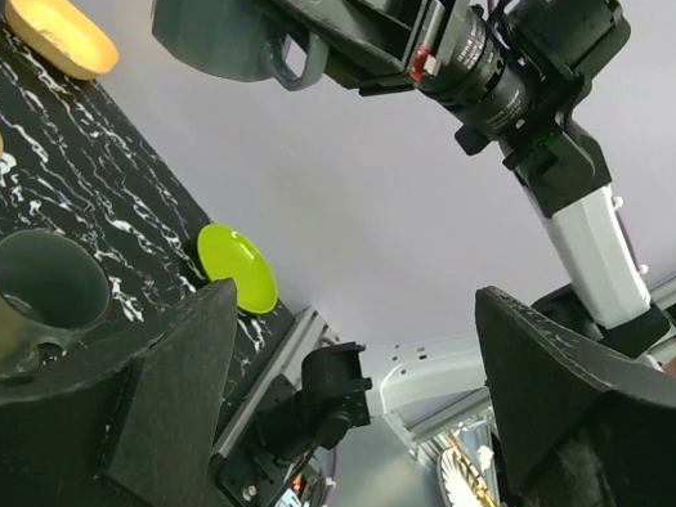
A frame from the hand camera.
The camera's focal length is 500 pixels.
the dark grey mug seen at (41, 291) fingertip range (cm)	37.1
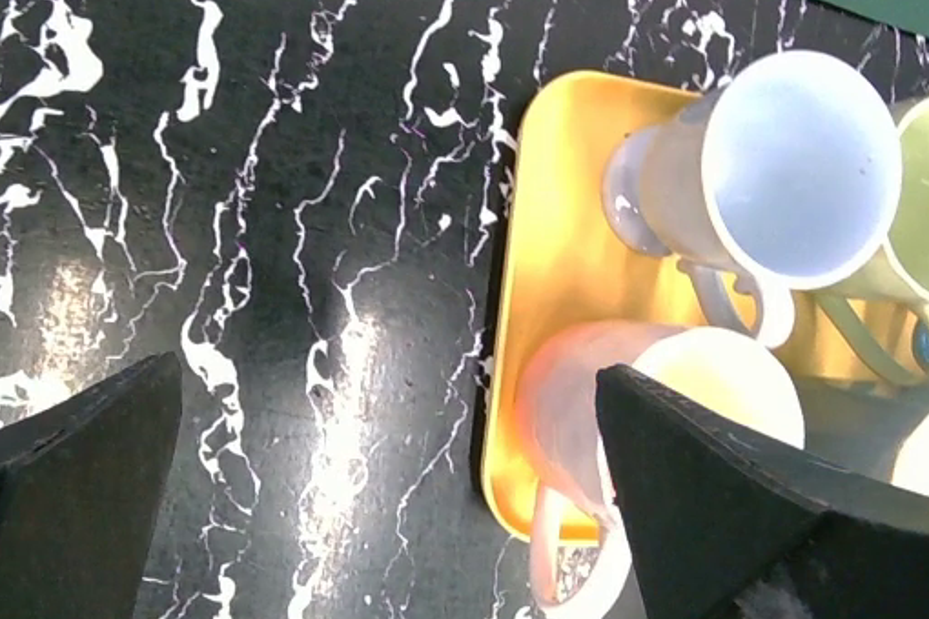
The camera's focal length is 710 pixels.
the yellow tray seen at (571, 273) fingertip range (cm)	20.9
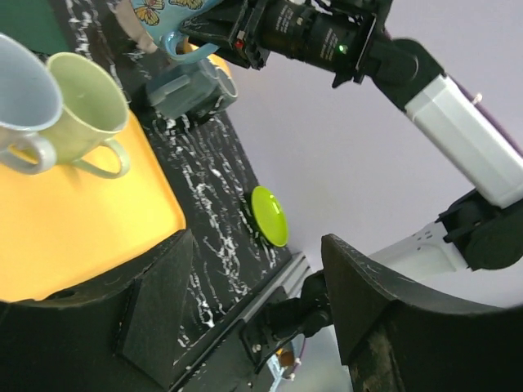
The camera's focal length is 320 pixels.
the light blue mug fingertip range (cm)	35.2
